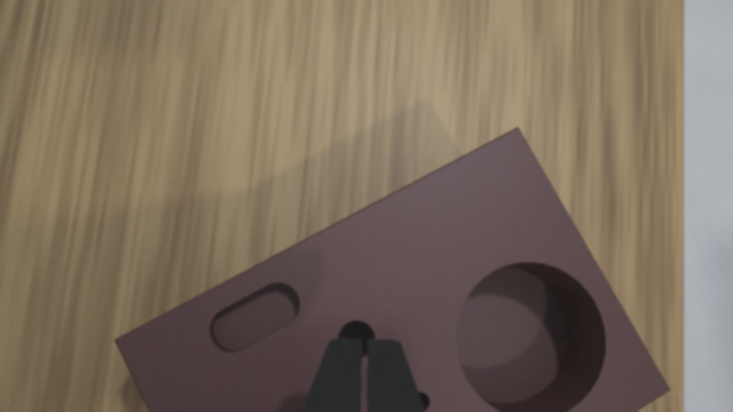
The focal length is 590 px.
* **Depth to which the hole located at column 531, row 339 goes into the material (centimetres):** 2.2 cm
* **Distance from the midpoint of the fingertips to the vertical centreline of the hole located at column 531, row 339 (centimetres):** 4.5 cm
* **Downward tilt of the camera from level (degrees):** 80 deg
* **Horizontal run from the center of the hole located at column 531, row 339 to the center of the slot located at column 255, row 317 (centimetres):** 6.8 cm
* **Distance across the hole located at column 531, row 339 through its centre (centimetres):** 3.8 cm
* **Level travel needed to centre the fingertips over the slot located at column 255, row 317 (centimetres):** 2.3 cm
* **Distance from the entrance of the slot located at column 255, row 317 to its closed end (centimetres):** 0.6 cm
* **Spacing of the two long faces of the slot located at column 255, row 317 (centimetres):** 1.1 cm
